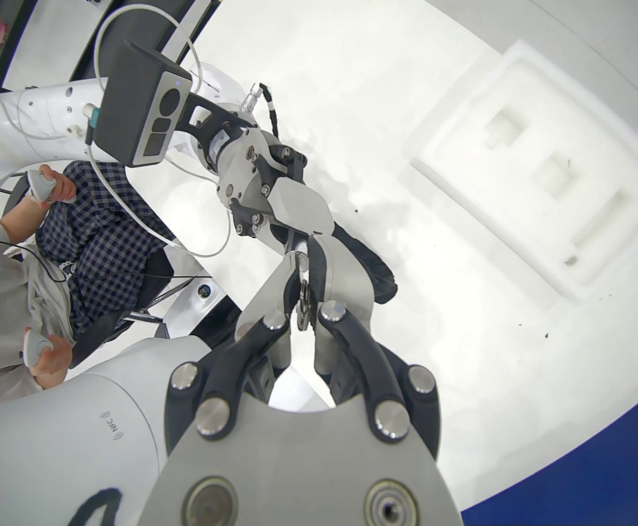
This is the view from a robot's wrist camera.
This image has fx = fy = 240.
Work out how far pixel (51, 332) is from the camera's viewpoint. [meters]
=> 0.592 meters
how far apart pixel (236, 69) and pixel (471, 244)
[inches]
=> 20.4 inches
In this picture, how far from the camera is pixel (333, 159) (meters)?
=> 0.402 meters
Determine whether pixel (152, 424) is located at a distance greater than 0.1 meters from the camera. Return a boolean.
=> True
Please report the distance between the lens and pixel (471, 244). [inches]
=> 14.2 inches
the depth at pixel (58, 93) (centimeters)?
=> 23.1 centimeters
